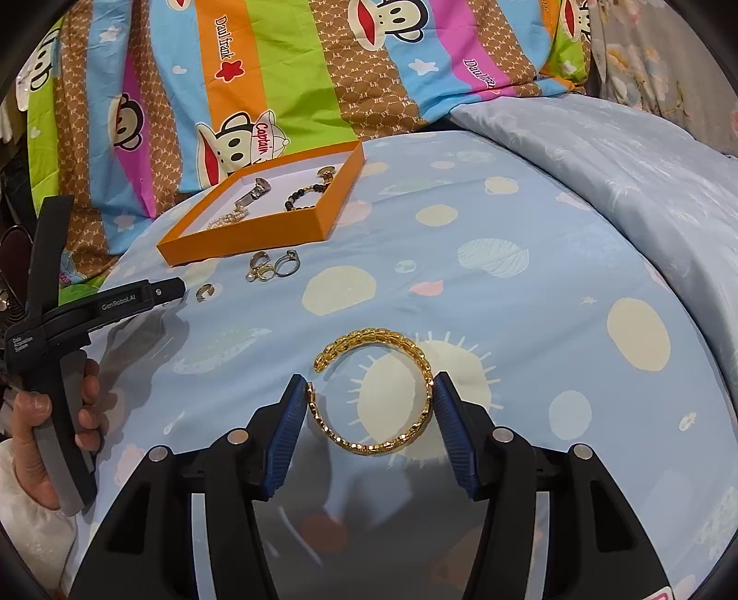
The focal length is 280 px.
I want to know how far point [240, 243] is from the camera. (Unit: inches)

9.2 inches.

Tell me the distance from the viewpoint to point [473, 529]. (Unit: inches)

3.2 inches.

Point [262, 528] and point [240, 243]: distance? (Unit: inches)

8.8 inches.

